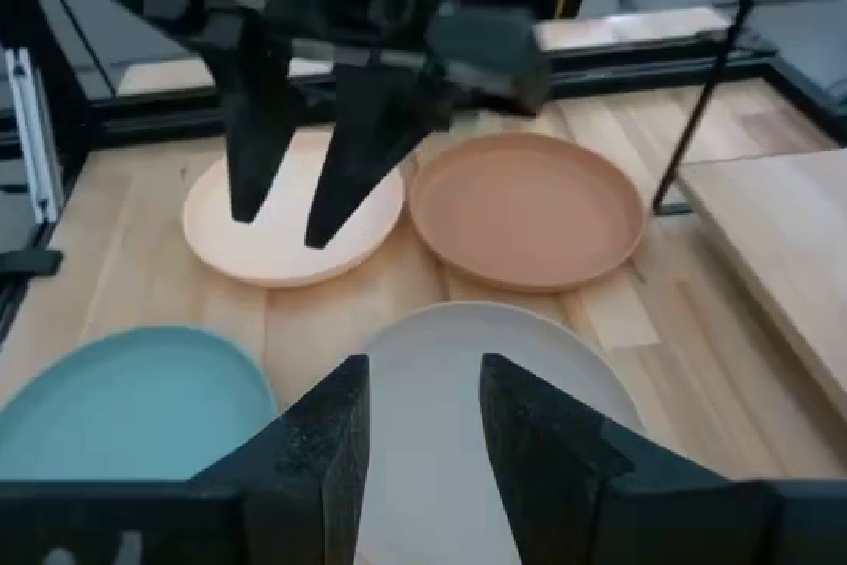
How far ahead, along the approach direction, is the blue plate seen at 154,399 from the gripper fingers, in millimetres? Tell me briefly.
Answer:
I'd say 183 millimetres.
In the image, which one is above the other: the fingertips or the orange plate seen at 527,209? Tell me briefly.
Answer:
In the image, the orange plate seen at 527,209 is above the fingertips.
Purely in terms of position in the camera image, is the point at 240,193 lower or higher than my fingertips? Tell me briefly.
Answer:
In the camera image, the point at 240,193 appears higher than the fingertips.
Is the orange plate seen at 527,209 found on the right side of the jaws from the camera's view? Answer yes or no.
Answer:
yes
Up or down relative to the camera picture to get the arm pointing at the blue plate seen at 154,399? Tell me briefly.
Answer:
Down from the camera's view.
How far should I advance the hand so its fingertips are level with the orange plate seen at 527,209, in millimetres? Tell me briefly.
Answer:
Close to 325 millimetres.
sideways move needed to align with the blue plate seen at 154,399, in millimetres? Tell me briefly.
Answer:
Approximately 158 millimetres left.
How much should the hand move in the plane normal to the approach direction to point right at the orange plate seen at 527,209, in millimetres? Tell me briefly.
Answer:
The gripper should go 109 millimetres right and 34 millimetres down.
